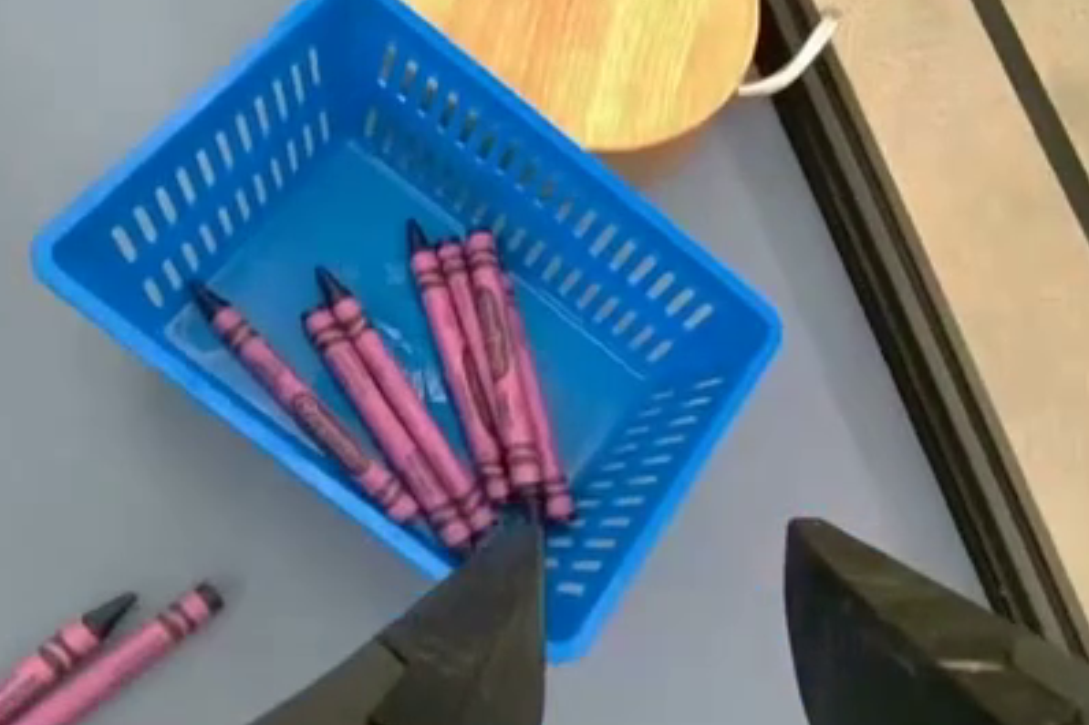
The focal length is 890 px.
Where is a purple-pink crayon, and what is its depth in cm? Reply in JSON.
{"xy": [321, 326], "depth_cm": 25.2}
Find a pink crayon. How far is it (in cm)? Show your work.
Pixel: (266, 367)
Endpoints: (192, 288), (411, 518)
Span in the image = sqrt((411 - 192)**2 + (518 - 288)**2) = 318 px
Physical span ~ 8.8 cm
Distance from the camera = focal length * physical span / span in the image = 890 * 8.8 / 318 = 24.6 cm
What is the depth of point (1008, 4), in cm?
161.4
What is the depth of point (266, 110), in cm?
23.0
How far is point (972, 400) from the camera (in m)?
0.31
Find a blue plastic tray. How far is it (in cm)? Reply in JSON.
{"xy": [351, 135], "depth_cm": 27.4}
